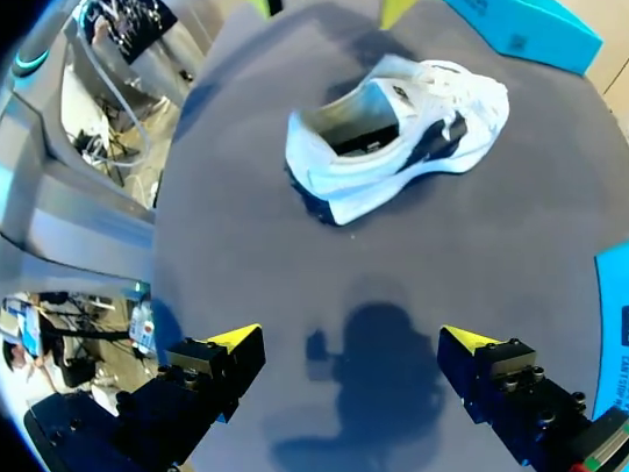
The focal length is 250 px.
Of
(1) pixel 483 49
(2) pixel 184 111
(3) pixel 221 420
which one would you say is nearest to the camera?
(3) pixel 221 420

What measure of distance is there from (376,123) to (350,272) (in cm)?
15.2

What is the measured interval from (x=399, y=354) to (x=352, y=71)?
39.5 cm

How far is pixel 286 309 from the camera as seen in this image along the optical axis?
252mm

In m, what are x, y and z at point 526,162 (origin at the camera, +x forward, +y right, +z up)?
(0.219, 0.270, 0.101)

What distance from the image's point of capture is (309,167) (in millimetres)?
183

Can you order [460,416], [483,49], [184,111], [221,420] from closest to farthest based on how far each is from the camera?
[221,420] → [460,416] → [483,49] → [184,111]

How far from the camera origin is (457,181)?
238 millimetres

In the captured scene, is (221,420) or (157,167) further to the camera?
(157,167)

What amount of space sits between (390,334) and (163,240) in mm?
338

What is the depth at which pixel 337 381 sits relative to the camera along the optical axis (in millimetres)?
220

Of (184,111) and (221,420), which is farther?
(184,111)

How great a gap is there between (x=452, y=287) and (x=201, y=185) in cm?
35.0

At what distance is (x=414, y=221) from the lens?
0.24m

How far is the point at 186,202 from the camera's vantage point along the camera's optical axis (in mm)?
329

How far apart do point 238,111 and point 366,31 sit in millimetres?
292

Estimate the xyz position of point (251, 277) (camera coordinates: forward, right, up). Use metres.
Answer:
(0.272, -0.073, -0.046)

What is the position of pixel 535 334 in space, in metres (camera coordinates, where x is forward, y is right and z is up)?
(0.172, 0.241, -0.112)

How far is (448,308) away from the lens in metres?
0.21

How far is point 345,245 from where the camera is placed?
25.4 centimetres

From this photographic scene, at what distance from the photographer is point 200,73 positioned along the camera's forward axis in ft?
1.45

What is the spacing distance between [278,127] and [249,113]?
7.2cm

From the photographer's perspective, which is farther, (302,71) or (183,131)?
(183,131)
